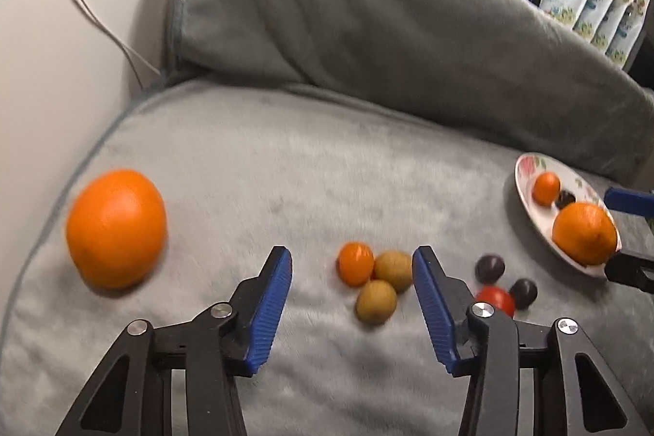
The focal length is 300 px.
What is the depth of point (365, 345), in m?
0.154
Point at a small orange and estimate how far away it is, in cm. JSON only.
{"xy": [355, 264], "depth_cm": 18.2}
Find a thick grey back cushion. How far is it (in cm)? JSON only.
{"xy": [383, 14], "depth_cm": 27.4}
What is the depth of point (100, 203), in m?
0.119
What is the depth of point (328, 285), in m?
0.181
